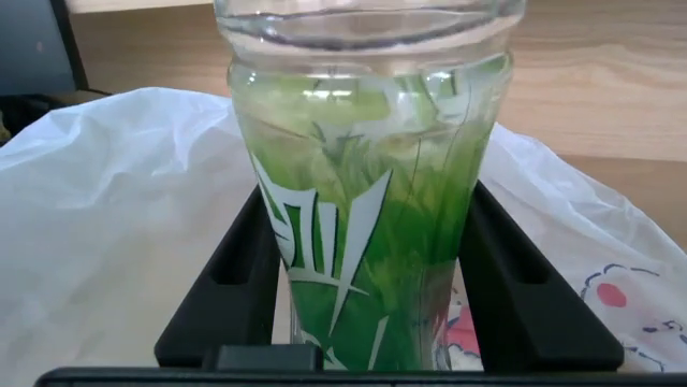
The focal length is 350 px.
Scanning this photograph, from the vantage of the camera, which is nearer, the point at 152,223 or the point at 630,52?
the point at 152,223

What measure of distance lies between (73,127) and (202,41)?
32.0cm

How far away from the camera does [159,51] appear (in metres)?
0.41

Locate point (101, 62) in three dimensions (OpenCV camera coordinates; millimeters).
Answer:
(-306, -165, 439)

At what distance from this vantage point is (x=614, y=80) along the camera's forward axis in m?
0.30

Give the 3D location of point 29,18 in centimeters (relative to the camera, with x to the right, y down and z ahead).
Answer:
(-25.9, -14.4, 28.7)

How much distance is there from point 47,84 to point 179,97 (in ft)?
0.90

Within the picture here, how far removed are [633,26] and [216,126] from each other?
0.34m

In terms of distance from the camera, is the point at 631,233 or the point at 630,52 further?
the point at 630,52

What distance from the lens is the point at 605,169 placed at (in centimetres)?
32.3

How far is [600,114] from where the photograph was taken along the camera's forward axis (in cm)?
32.2

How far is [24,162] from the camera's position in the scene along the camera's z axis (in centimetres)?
10.5

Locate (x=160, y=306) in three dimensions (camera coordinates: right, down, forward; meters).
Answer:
(-0.082, 0.052, 0.157)

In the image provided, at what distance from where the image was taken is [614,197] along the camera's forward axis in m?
0.16

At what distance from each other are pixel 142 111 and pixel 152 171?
0.02m

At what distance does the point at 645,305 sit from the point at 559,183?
0.206ft

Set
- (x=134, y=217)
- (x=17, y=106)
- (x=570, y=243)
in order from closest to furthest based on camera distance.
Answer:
1. (x=134, y=217)
2. (x=570, y=243)
3. (x=17, y=106)

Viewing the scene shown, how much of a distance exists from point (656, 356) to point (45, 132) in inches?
9.67

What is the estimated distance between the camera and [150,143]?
12.3cm

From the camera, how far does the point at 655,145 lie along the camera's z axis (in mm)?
321

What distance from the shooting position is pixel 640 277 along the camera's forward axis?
5.92 inches

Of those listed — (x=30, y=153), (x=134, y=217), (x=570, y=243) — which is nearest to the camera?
(x=30, y=153)

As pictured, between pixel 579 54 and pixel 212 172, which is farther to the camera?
pixel 579 54
